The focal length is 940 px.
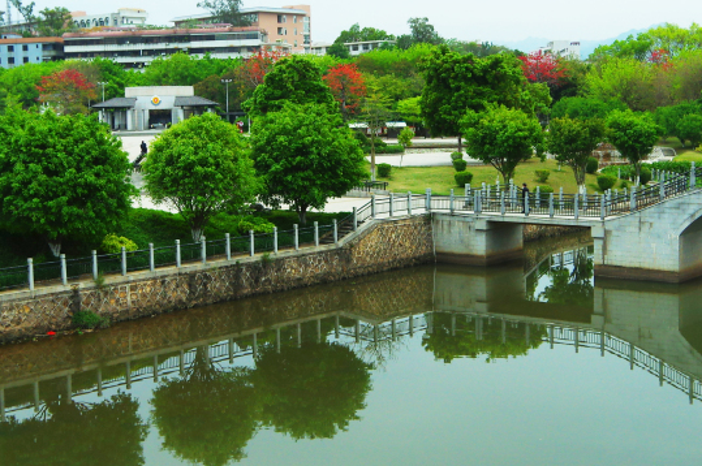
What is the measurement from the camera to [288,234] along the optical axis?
102 ft

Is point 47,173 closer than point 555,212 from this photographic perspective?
Yes

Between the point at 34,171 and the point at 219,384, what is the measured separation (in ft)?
26.0

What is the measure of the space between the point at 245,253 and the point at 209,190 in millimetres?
2531

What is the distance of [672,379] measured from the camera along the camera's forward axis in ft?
74.0

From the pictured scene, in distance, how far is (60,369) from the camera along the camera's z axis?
2308cm

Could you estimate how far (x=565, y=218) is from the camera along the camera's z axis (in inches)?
1264

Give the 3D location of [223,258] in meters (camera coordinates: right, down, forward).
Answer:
(-3.91, 0.77, 29.00)

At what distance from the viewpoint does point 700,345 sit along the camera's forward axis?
2547 cm

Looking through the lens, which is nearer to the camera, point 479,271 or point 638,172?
point 479,271

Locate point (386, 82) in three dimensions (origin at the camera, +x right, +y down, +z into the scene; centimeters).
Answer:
(273, -1164, 7215)

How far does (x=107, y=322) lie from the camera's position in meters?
25.8

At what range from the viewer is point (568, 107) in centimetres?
5150

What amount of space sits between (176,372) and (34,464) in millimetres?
5797

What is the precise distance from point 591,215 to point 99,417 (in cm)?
1864

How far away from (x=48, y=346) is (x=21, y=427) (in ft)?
15.9

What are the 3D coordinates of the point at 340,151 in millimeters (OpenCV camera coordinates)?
(-341, -2742, 31480)

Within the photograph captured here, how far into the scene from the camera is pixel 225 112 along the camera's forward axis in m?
79.5

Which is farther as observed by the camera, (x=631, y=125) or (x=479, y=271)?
(x=631, y=125)

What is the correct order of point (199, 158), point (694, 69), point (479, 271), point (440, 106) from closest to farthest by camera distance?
point (199, 158), point (479, 271), point (440, 106), point (694, 69)

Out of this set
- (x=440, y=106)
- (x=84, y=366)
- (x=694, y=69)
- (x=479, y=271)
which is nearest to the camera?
(x=84, y=366)

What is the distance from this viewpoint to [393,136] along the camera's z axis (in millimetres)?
64777

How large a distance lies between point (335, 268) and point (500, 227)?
6.63m
